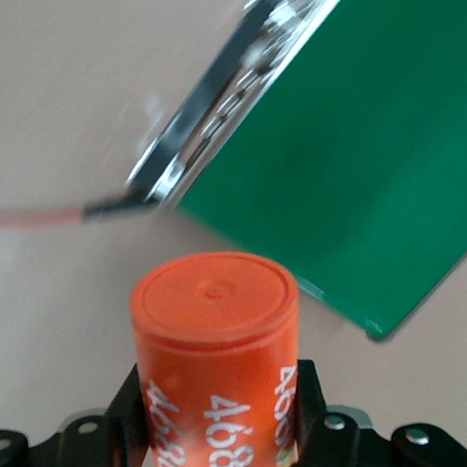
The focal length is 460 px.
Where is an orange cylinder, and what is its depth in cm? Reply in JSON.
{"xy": [215, 315], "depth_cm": 11.6}
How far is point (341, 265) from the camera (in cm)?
25.5
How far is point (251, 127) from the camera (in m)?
0.220
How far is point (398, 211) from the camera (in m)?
0.247
